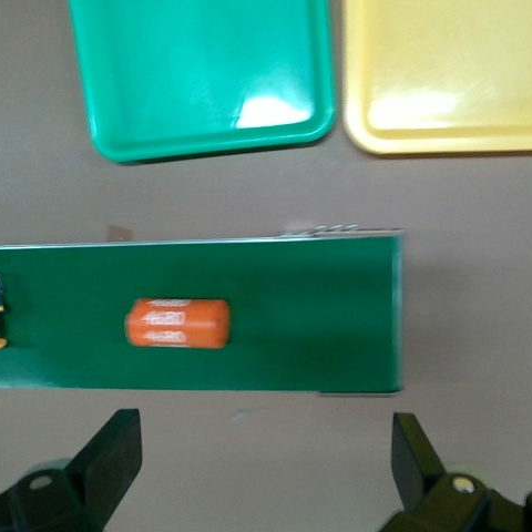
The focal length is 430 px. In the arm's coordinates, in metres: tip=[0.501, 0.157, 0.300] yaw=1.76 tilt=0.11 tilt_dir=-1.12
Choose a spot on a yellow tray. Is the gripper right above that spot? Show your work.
Yellow tray: pixel (447, 74)
Where the gripper would land: (311, 294)
Gap right in the picture ≈ 0.130 m
Gap up in the picture ≈ 0.207 m
Picture right, in the arm's axes = (cos(yaw), sin(yaw)) = (cos(1.76), sin(1.76)) = (-0.188, 0.982)
Picture up, in the arm's axes = (-sin(yaw), cos(yaw)) = (-0.982, -0.188)
Move = gap right · picture right + gap up · picture up = 0.130 · (-0.188, 0.982) + 0.207 · (-0.982, -0.188) = (-0.228, 0.089) m
Target = tip + move = (0.501, 0.157) + (-0.228, 0.089) = (0.273, 0.246) m
Distance to move = √((-0.228)² + 0.089²) = 0.245 m
Lined up (within 0.02 m)? 0.245 ≥ 0.02, so no
